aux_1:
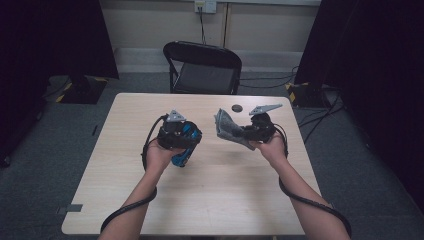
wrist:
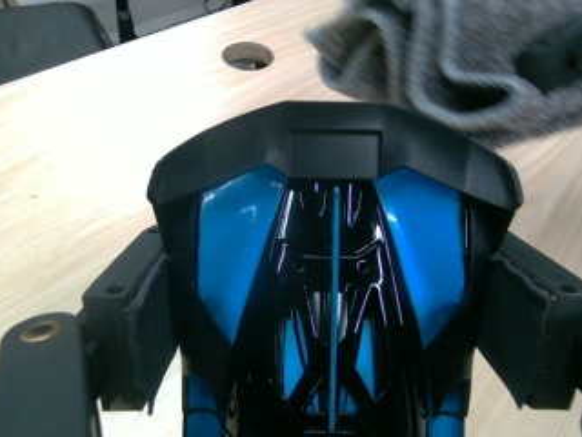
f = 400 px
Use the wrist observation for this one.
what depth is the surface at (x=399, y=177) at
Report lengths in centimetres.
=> 7.2 cm
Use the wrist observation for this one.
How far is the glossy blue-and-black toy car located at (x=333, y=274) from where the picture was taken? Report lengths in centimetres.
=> 7.4 cm
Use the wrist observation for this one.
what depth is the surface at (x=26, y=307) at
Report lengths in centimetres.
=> 21.4 cm
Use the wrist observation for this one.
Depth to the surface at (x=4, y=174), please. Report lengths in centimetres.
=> 26.5 cm
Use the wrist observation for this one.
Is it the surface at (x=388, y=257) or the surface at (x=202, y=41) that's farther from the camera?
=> the surface at (x=202, y=41)
